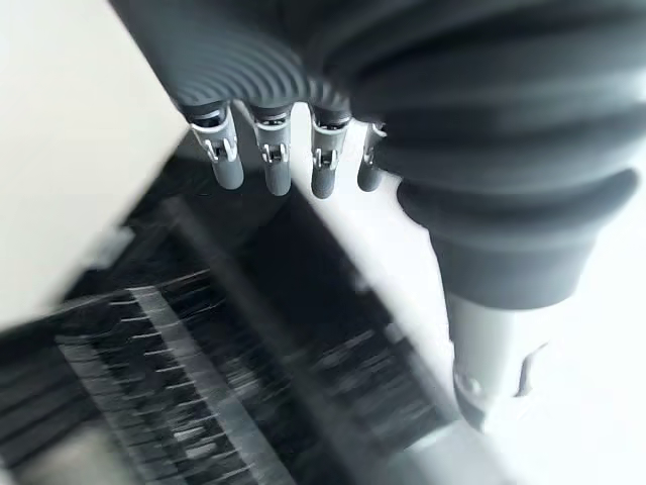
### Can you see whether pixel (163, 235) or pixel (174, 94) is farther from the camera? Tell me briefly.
Pixel (163, 235), I'd say.

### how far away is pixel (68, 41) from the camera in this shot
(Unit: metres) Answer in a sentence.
The camera is 0.289 meters from pixel (68, 41).

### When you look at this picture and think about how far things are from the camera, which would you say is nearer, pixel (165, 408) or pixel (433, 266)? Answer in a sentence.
Pixel (433, 266) is closer to the camera.

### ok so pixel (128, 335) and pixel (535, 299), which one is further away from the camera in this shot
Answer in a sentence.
That would be pixel (128, 335).

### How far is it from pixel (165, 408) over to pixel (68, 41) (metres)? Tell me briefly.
Looks like 0.371 meters.

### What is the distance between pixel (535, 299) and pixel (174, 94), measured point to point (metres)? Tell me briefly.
roughly 0.112 meters

